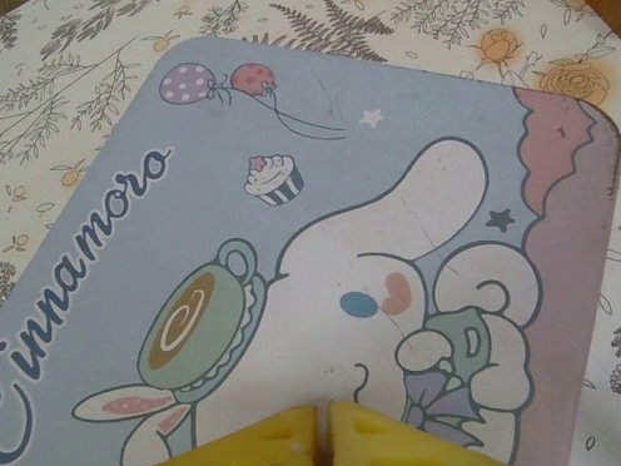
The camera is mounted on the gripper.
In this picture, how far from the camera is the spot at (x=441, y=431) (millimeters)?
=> 91 mm
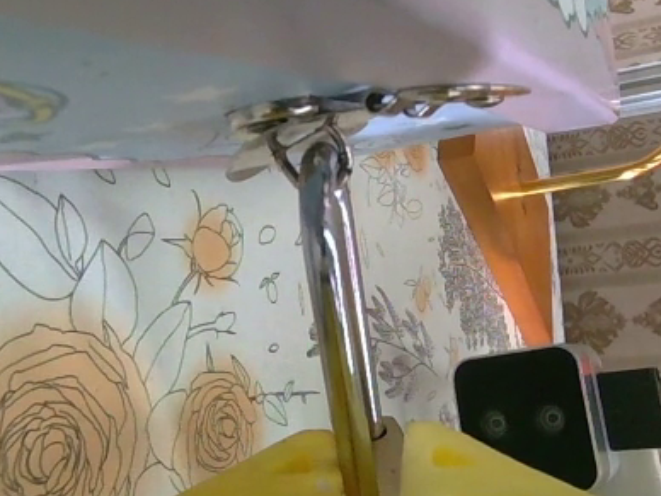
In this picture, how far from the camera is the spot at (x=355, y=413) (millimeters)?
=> 78 mm
